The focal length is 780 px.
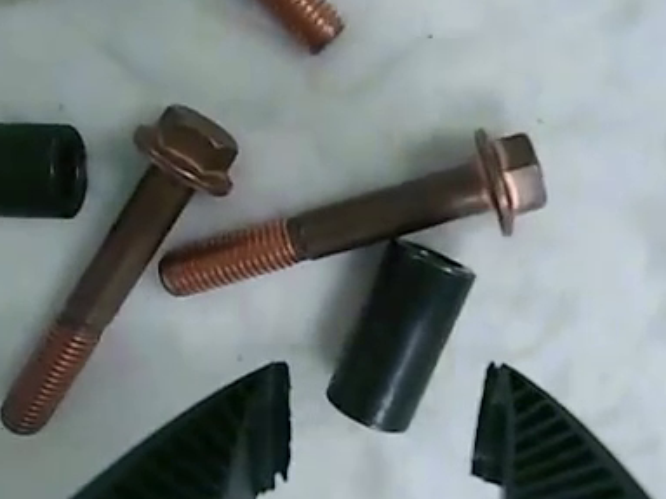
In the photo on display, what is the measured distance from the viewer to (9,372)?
0.548 feet

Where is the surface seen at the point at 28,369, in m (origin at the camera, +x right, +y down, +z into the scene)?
(-0.060, 0.024, 0.157)

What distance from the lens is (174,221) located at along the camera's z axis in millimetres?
150

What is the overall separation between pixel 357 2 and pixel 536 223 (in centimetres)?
5.4

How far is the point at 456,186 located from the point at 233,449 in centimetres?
6.2

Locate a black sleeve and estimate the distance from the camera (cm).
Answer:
[400, 322], 14.2 cm

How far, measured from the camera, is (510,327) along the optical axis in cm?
15.7

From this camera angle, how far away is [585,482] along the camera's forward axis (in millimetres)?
100

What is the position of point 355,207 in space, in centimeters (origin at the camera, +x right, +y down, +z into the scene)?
(0.4, -0.8, 14.5)

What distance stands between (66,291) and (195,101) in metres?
0.047

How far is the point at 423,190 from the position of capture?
14.2 cm

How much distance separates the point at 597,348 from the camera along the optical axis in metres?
0.156

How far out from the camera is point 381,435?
0.536 feet

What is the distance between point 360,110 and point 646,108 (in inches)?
2.12

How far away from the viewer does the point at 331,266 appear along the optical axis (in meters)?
0.157
